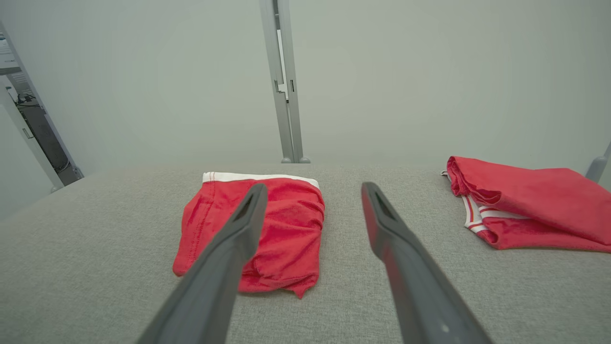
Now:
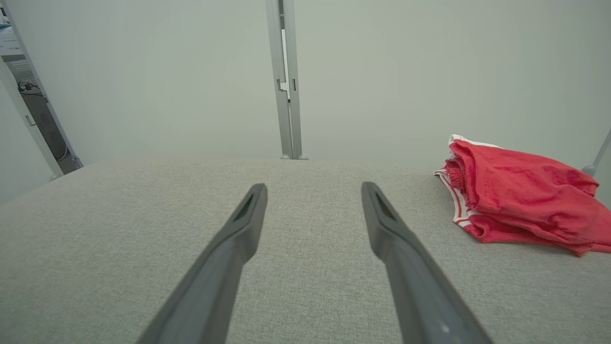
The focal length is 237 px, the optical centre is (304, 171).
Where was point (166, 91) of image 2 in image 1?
[163, 98]
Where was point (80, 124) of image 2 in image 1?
[79, 135]
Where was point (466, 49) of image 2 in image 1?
[469, 41]
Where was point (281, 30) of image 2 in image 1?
[277, 31]
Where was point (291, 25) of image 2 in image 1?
[287, 25]
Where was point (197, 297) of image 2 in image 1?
on the gripper
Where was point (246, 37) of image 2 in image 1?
[241, 39]
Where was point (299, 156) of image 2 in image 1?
[300, 159]
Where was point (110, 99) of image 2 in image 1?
[107, 108]
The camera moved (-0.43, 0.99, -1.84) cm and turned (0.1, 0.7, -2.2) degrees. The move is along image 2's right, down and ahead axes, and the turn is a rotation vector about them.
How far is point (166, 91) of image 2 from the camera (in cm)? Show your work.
Match in image 1: (163, 98)
Lens distortion: small
Corrected for the turn = (163, 98) rotated by (-0.1, -0.7, 2.2) degrees = (162, 92)
Disparity in x = 162 - 166 = -4 px, too small to triangulate
Depth ~ 86.2 cm
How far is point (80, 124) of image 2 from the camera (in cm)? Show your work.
Match in image 1: (79, 135)
Lens distortion: too large to triangulate
Depth ~ 101.4 cm
